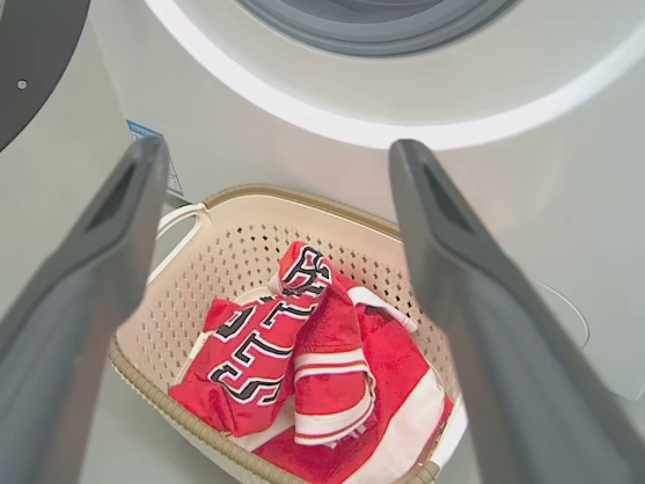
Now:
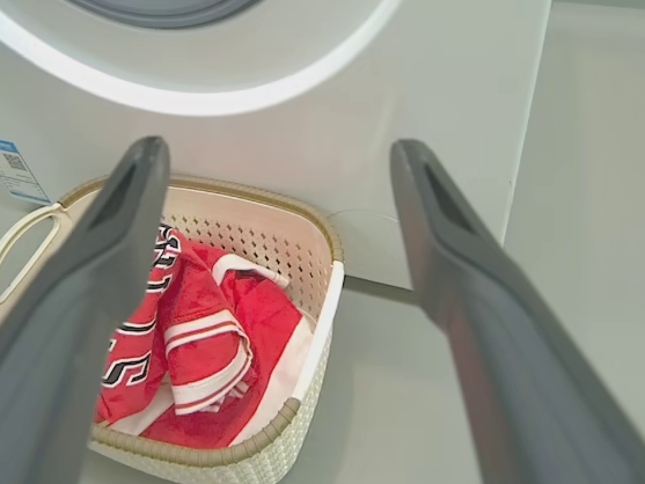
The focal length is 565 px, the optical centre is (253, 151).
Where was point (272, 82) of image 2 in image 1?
[449, 125]
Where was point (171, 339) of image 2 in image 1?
[303, 367]
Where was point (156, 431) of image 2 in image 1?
[268, 451]
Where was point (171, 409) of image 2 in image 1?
[289, 434]
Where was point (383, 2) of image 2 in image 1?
[602, 65]
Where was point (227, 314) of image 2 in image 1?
[360, 352]
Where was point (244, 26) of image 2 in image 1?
[433, 64]
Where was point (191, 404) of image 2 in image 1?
[314, 437]
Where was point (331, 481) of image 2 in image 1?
out of view
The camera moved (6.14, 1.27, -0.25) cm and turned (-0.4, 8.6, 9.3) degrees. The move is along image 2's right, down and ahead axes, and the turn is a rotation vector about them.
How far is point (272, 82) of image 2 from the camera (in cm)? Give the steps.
Match in image 1: (449, 125)
Lens distortion: small
Corrected for the turn = (449, 125) rotated by (0.4, -8.6, -9.3) degrees = (352, 99)
Disparity in x = 352 - 272 = 80 px
Pixels from centre = 352 - 253 = 99 px
Depth = (focal length * move right - pixels from centre * move ahead) / disparity = (565 * 6.14 - 99 * (-0.25)) / 80 = (3469.1 - (-24.75)) / 80 = 3493.85 / 80 = 43.7 cm
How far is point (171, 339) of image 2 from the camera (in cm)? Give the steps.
Match in image 1: (303, 367)
Lens distortion: small
Corrected for the turn = (303, 367) rotated by (0.4, -8.6, -9.3) degrees = (252, 357)
Disparity in x = 252 - 171 = 81 px
Pixels from centre = 252 - 253 = -1 px
Depth = (focal length * move right - pixels from centre * move ahead) / disparity = (565 * 6.14 - (-1) * (-0.25)) / 81 = (3469.1 - 0.25) / 81 = 3468.85 / 81 = 42.8 cm
